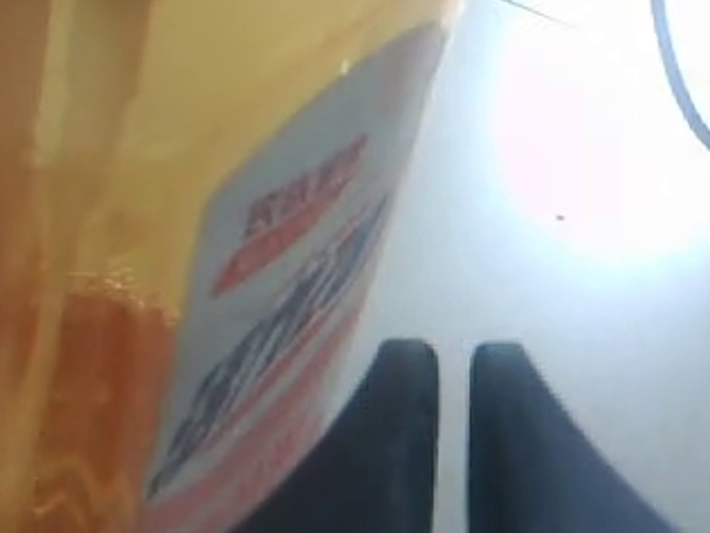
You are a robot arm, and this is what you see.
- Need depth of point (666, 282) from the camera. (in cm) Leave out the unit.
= 44
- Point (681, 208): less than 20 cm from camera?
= no
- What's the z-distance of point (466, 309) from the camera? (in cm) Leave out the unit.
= 40
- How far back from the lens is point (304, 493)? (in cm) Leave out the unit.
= 9
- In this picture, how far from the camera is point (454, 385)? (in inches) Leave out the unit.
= 15
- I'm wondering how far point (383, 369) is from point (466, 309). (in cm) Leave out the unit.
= 29
